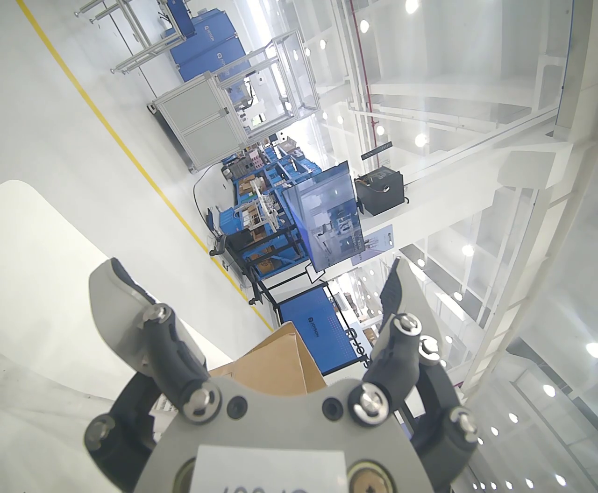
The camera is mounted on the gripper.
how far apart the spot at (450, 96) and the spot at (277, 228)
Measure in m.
roughly 8.48m

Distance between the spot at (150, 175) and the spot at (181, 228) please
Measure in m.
roughly 0.55m

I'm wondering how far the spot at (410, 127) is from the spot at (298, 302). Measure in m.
roughly 9.61m

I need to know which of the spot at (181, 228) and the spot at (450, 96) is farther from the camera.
the spot at (450, 96)

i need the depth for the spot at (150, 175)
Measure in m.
roughly 2.03m

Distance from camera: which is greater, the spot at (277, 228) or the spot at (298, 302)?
the spot at (298, 302)

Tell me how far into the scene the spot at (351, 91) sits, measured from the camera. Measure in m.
roughly 10.76m

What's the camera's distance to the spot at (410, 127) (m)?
roughly 9.38m

